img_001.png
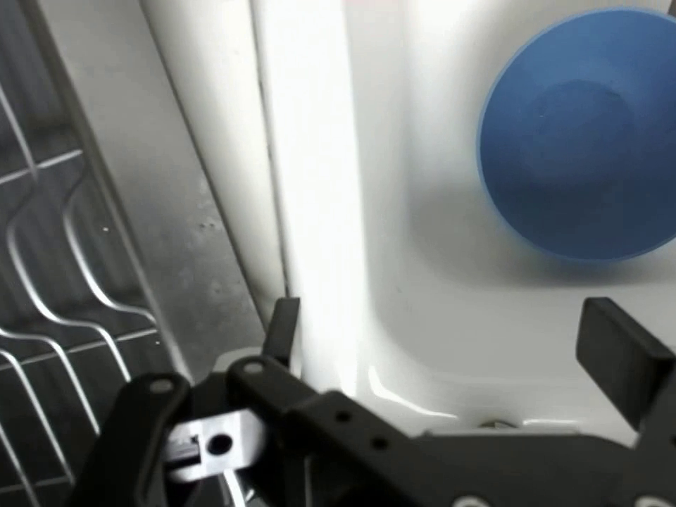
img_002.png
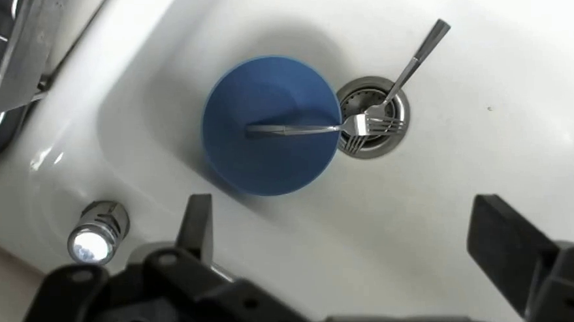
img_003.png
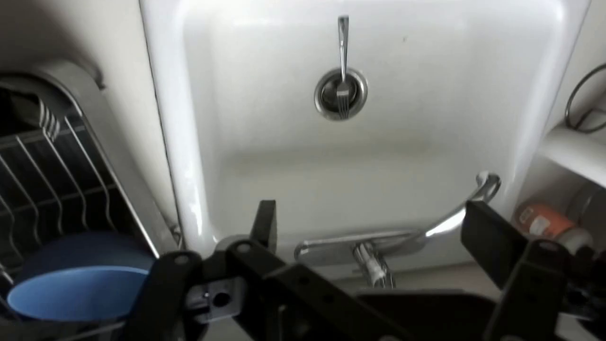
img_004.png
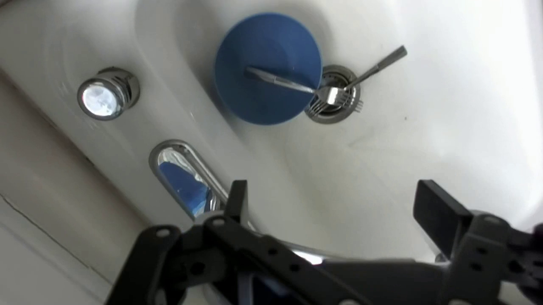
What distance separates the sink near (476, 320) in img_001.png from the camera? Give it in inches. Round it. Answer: approximately 13 in
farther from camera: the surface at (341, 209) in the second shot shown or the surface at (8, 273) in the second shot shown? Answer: the surface at (341, 209) in the second shot shown
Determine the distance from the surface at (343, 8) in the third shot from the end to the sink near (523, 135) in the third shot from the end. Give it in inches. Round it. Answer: approximately 12 in
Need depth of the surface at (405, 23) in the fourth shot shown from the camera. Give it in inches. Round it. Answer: approximately 21 in
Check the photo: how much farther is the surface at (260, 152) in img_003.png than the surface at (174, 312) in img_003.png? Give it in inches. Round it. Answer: approximately 26 in
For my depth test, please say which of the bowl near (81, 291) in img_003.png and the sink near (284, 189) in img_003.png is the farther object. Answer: the sink
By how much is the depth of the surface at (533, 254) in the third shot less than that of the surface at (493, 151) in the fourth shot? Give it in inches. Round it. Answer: 17 in
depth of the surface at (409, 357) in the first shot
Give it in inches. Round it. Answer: approximately 12 in
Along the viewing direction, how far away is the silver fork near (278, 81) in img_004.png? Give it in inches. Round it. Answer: approximately 21 in
